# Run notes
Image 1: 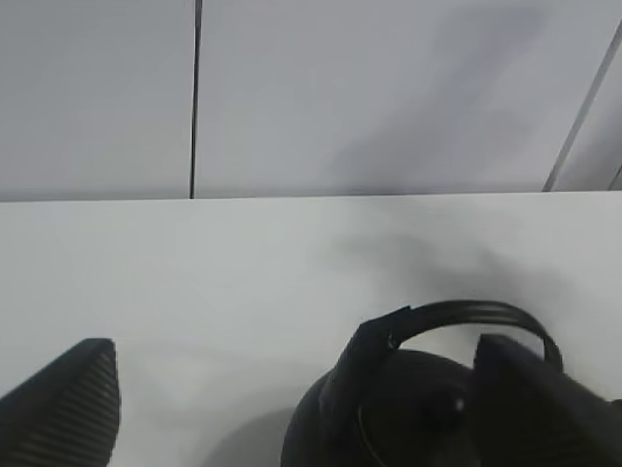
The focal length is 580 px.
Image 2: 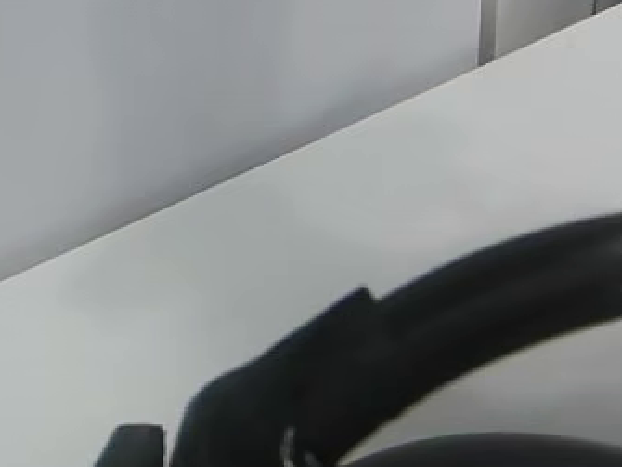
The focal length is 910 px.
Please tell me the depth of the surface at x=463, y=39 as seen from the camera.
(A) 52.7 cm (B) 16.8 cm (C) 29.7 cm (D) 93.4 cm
(A)
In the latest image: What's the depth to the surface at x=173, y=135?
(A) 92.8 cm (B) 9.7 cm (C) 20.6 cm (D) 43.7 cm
(D)
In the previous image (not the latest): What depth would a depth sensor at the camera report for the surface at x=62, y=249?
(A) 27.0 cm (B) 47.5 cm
(B)
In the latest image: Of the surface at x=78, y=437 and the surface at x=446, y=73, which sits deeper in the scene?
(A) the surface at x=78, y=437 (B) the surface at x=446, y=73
(B)
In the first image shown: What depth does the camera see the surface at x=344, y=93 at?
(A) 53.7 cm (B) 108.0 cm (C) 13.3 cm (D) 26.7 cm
(A)
